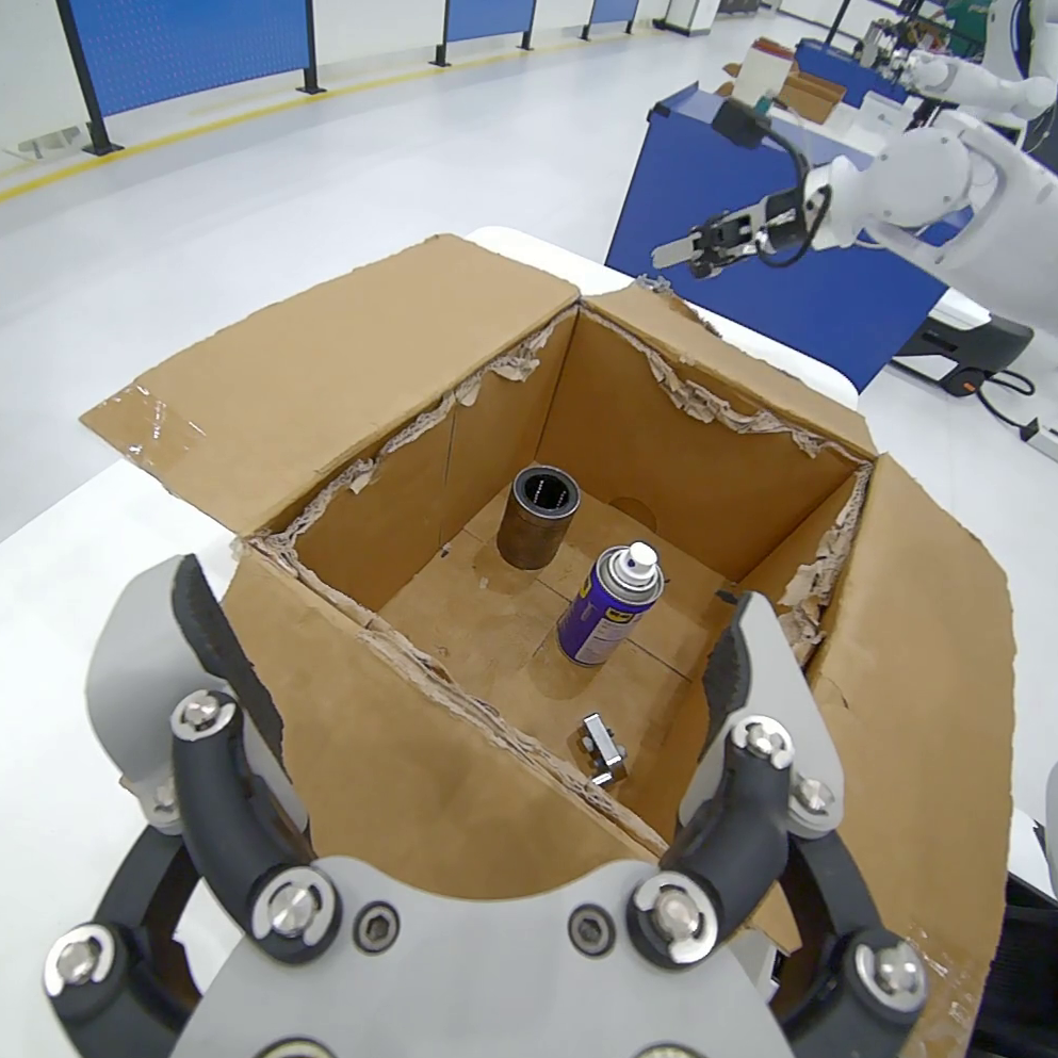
Question: gripper aperture needed for the spray can?
(A) 0.4 centimetres
(B) 4.0 centimetres
(C) 0.8 centimetres
(D) 1.8 centimetres
Answer: B

Question: How long do you think the dark cylinder is?
(A) 8.3 centimetres
(B) 5.5 centimetres
Answer: A

Question: How wide does the hand have to open to take the dark cylinder?
(A) 10.4 centimetres
(B) 4.9 centimetres
Answer: B

Question: In terms of depth, which comes first from the camera: the cardboard box or the small metal block?
(A) the small metal block
(B) the cardboard box
Answer: A

